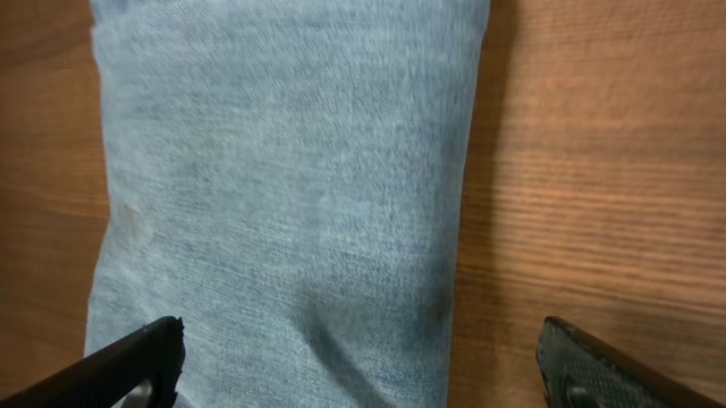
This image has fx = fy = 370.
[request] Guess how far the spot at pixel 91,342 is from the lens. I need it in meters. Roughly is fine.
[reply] About 0.18 m.
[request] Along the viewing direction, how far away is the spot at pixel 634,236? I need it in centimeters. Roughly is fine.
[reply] 12 cm or so.
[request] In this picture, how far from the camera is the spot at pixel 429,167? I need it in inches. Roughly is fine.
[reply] About 4 in from the camera.
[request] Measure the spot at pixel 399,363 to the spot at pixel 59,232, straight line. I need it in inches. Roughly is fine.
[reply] About 12 in apart.
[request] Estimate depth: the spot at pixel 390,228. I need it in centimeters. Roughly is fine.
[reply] About 11 cm.
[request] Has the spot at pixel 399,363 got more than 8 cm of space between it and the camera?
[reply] Yes.
